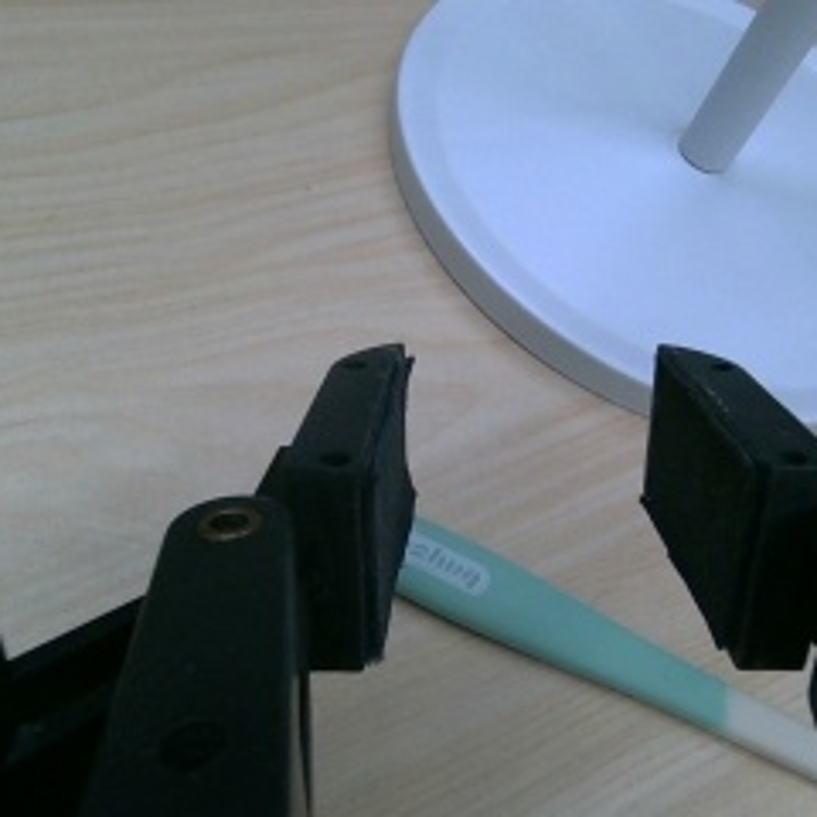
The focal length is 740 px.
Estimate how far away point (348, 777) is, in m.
0.139
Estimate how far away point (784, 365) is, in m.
0.208
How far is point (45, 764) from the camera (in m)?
0.061
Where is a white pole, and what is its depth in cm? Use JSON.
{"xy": [740, 114], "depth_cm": 22.6}
